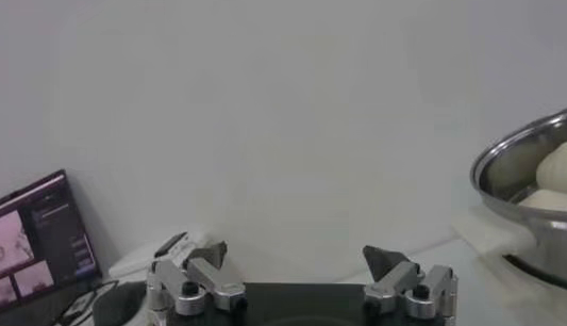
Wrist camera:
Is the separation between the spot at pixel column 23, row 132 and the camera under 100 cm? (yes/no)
Yes
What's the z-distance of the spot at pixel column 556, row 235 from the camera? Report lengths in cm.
Approximately 27.6 cm
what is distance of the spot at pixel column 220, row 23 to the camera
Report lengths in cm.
Approximately 65.7 cm
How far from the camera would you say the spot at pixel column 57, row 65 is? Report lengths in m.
Approximately 0.724 m
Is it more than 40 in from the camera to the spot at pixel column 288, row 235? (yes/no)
No
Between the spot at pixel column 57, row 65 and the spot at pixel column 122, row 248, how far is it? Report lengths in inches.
Approximately 16.3 in
